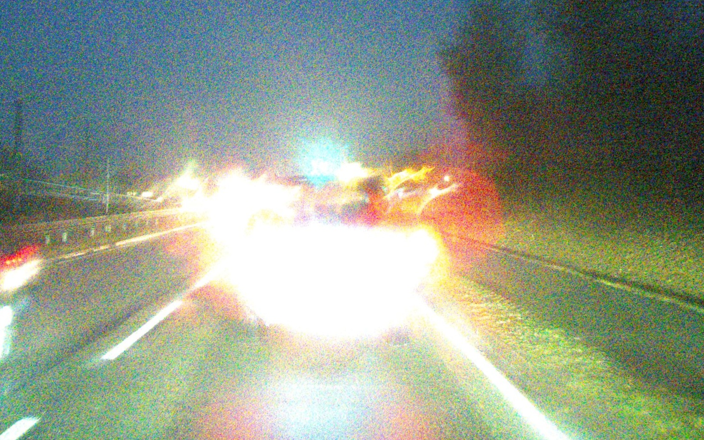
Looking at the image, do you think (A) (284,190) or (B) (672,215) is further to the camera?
(B) (672,215)

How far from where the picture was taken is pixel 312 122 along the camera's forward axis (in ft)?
23.9

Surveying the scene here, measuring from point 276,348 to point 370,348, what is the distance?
95cm

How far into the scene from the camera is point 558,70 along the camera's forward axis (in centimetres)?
2849

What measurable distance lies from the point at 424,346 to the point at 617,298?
520 cm

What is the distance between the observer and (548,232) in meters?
24.7

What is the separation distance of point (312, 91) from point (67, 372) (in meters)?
3.24

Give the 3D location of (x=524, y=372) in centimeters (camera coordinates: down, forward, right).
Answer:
(134, 724, 158)

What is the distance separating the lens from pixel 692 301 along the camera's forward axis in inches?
468

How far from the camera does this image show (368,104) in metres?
7.15

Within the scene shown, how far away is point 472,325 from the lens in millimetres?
9390

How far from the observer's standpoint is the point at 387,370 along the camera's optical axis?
723cm

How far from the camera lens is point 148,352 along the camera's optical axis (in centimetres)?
759

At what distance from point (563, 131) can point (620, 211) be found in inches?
267

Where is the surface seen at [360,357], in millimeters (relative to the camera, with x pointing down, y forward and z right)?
(1239, 7387, 76)

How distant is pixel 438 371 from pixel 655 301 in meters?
5.44

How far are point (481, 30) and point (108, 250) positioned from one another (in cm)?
2117

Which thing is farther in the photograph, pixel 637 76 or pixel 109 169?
pixel 109 169

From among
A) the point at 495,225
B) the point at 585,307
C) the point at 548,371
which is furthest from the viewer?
the point at 495,225

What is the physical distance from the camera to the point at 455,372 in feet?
23.6

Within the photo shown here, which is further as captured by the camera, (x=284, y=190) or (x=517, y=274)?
(x=517, y=274)

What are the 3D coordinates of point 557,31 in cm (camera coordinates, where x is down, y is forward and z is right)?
(-557, 2405, 637)

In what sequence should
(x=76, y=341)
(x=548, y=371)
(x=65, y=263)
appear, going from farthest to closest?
(x=65, y=263)
(x=76, y=341)
(x=548, y=371)
